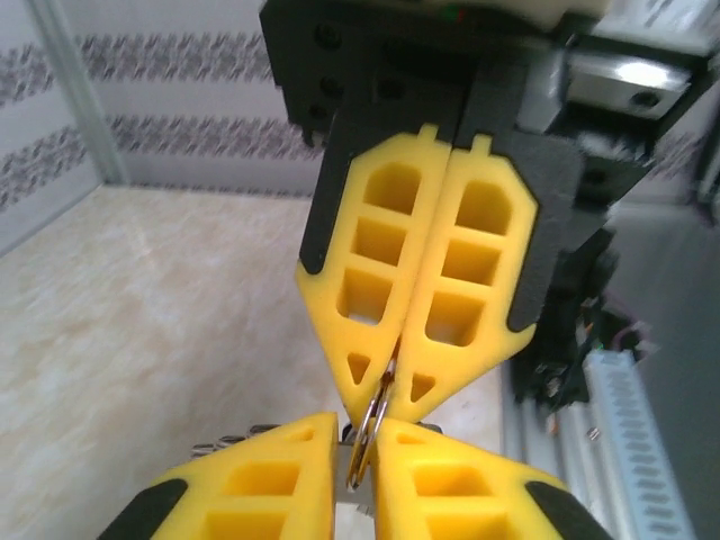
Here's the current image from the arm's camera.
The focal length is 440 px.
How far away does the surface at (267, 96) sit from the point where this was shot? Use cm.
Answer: 72.3
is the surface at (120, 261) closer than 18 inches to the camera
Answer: No
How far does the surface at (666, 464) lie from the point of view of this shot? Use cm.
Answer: 35.8
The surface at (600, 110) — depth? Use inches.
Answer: 4.3
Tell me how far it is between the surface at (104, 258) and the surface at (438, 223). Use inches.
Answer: 25.9
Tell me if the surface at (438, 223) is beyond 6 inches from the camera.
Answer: No
